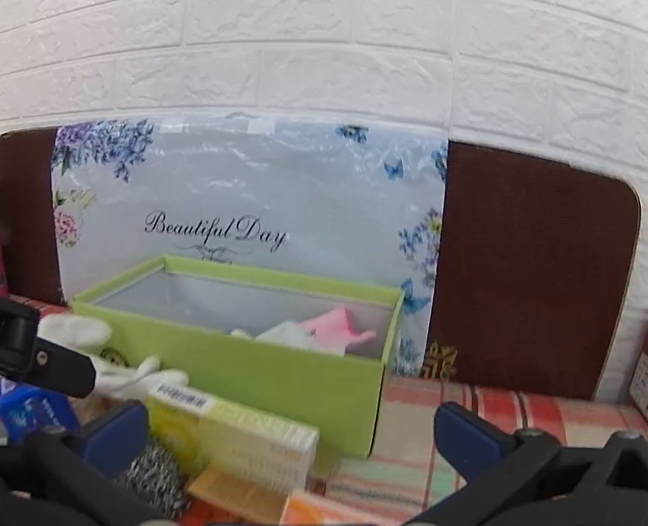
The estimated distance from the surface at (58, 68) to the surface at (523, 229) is 60.7 centimeters.
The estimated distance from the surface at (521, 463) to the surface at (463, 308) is 37.0 centimeters.
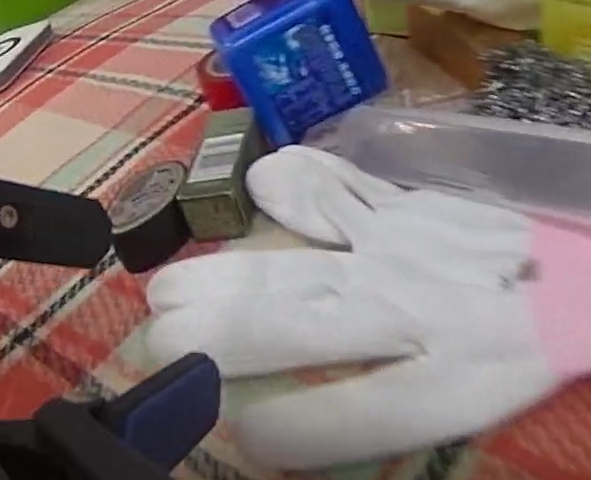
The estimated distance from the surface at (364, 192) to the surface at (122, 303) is 9.4 centimeters.
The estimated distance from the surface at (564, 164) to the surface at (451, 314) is 5.7 centimeters.
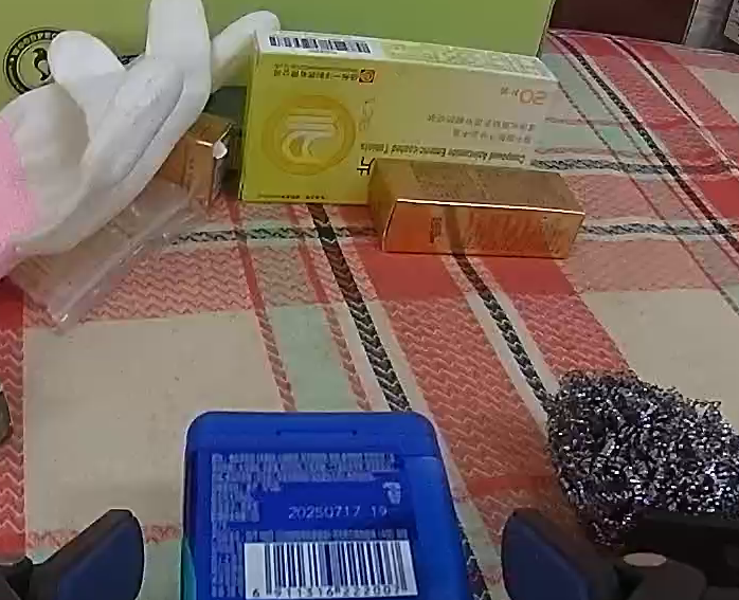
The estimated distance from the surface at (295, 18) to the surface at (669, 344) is 20.0 centimeters.
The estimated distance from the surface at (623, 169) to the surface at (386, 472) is 28.7 centimeters.
